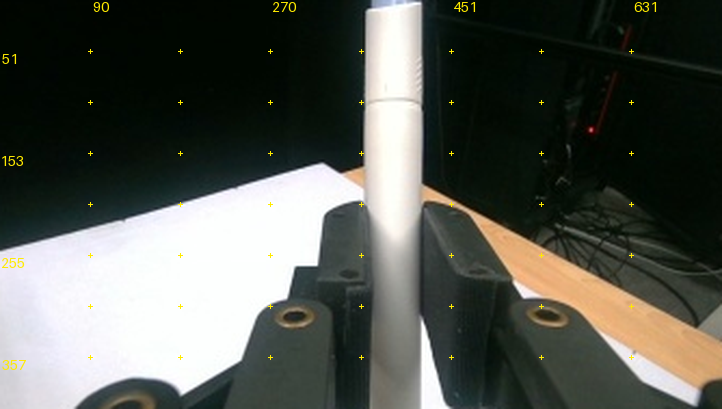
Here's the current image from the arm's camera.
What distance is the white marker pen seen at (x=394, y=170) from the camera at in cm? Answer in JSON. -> {"result_cm": 8.6}
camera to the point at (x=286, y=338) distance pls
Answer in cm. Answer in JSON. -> {"result_cm": 6.0}
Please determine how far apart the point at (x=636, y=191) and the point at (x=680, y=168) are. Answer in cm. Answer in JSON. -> {"result_cm": 19.1}
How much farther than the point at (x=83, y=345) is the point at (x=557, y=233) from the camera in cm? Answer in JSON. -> {"result_cm": 153.6}
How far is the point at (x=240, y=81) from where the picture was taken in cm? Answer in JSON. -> {"result_cm": 71.7}
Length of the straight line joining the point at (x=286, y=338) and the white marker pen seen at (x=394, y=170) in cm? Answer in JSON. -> {"result_cm": 3.8}
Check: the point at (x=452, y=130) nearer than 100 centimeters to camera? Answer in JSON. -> {"result": false}
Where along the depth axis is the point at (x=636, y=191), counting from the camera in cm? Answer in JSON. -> {"result_cm": 179.7}
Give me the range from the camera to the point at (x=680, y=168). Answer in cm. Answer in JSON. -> {"result_cm": 162.9}
